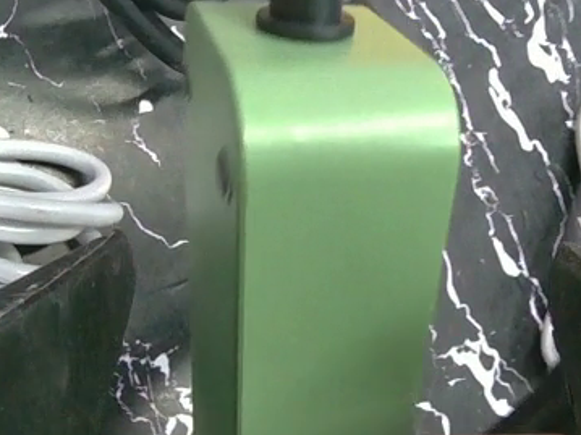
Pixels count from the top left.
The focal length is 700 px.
The spot at pixel x=330, y=177 is how far from the camera in cm?
7.8

The spot at pixel x=175, y=364 is how far from the camera in cm?
27.3

The spot at pixel x=146, y=298 is how far from the camera in cm?
26.9

The spot at pixel x=525, y=149 is how far from the camera in cm?
39.2

